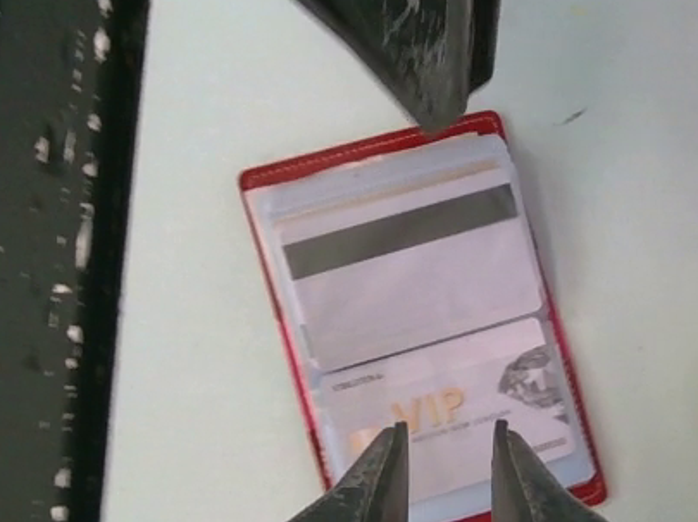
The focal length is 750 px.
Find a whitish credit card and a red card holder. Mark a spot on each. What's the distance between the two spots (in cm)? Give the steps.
Whitish credit card: pixel (473, 381), depth ≈ 27.8 cm
Red card holder: pixel (295, 169), depth ≈ 28.2 cm
Gap in the image plane ≈ 10.5 cm
Depth gap = 28.2 - 27.8 = 0.4 cm
Total distance = sqrt(gap in the image plane^2 + depth gap^2) = sqrt(10.5^2 + 0.4^2) = 10.5 cm
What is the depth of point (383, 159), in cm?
27.6
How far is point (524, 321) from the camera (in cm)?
27.8
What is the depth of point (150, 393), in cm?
28.0
